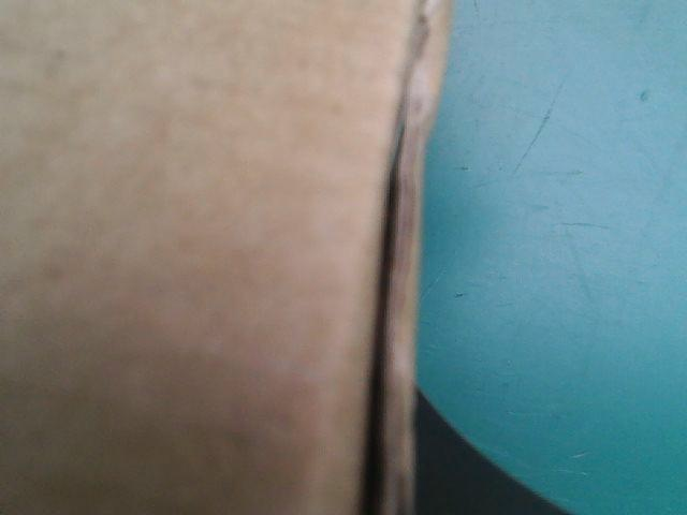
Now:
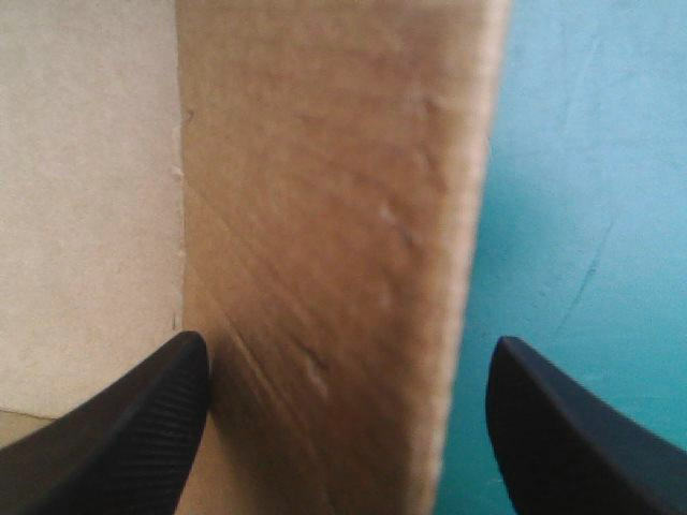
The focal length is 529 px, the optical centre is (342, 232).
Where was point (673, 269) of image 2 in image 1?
[609, 117]
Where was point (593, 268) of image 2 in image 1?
[551, 113]
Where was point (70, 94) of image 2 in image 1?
out of view
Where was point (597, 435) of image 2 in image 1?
on the gripper
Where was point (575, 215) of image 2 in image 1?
[541, 69]
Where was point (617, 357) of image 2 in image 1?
[565, 188]
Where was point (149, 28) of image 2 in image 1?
out of view
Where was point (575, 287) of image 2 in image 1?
[537, 127]
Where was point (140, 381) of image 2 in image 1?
on the gripper
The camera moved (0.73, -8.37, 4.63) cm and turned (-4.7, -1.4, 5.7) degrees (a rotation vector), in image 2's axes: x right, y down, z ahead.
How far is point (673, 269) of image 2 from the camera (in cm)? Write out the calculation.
Same point in image 1: (609, 117)
Lens distortion: small
With the camera's turn undone = (609, 117) rotated by (4.7, 1.4, -5.7) degrees = (617, 41)
Shift in y = 41 - 269 = -228 px
Pixels from centre = 41 - 232 = -191 px
Depth = (focal length * move down - pixels from centre * move ahead) / shift = (529 * (-8.37) - (-191) * 4.63) / (-228) = (-4427.73 - (-884.33)) / (-228) = -3543.4 / (-228) = 15.5 cm
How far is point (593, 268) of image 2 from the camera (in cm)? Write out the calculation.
Same point in image 1: (551, 113)
Lens distortion: small
With the camera's turn undone = (551, 113) rotated by (4.7, 1.4, -5.7) degrees = (556, 43)
Shift in y = 43 - 268 = -225 px
Pixels from centre = 43 - 232 = -189 px
Depth = (focal length * move down - pixels from centre * move ahead) / shift = (529 * (-8.37) - (-189) * 4.63) / (-225) = (-4427.73 - (-875.07)) / (-225) = -3552.66 / (-225) = 15.8 cm
